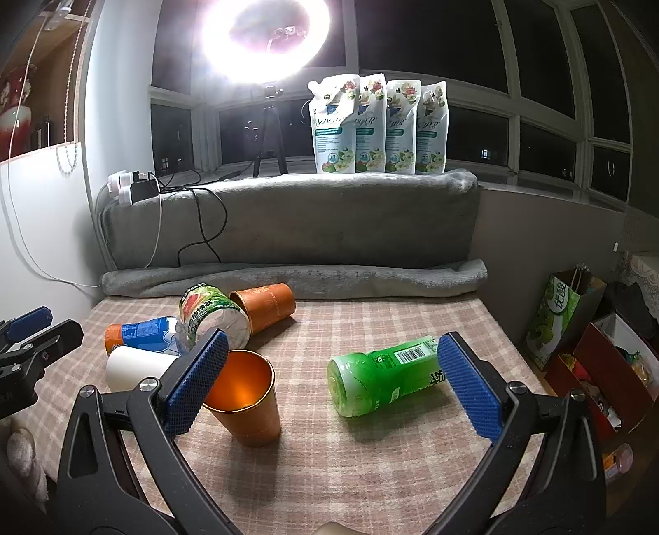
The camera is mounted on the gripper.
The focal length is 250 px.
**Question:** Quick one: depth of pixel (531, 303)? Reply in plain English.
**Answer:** Pixel (531, 303) is at a depth of 19.2 inches.

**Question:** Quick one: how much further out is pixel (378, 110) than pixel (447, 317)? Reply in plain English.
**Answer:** Pixel (378, 110) is more remote from the camera than pixel (447, 317) by 3.3 inches.

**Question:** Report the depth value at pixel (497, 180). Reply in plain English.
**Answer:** Pixel (497, 180) has a depth from the camera of 41.2 inches.

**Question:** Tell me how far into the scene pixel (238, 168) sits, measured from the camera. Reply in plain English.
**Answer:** The distance between the lens and pixel (238, 168) is 42.0 inches.

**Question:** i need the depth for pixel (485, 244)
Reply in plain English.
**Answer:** The estimated depth of pixel (485, 244) from the camera is 16.7 inches.

